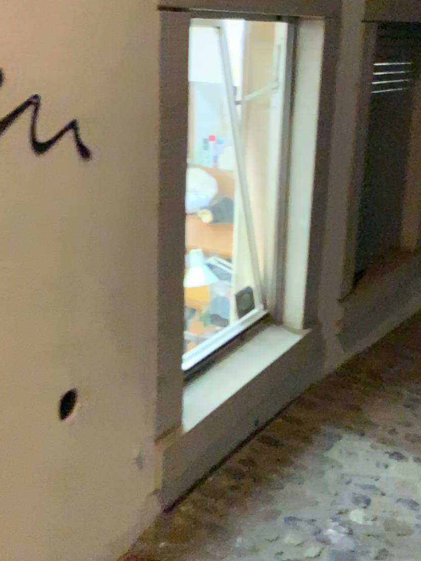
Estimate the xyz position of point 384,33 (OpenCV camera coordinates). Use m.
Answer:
(0.80, -1.14, 3.69)

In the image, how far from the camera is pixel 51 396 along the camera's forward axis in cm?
184

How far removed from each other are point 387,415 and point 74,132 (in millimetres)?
1974

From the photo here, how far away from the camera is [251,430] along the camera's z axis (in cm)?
293

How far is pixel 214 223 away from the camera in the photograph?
10.5 feet

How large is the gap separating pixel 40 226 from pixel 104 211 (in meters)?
0.23

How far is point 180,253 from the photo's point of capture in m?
2.27

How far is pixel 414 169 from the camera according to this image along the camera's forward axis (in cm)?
432

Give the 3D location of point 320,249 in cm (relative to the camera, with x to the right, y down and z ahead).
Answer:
(45, -13, 329)

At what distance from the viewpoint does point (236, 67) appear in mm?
2947

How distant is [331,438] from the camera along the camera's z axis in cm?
296

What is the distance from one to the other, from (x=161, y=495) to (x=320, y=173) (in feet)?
4.69

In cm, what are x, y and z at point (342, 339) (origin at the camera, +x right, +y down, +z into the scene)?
(60, 27, 366)

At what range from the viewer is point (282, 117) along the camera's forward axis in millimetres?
2942

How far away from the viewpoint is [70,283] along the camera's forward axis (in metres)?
1.83
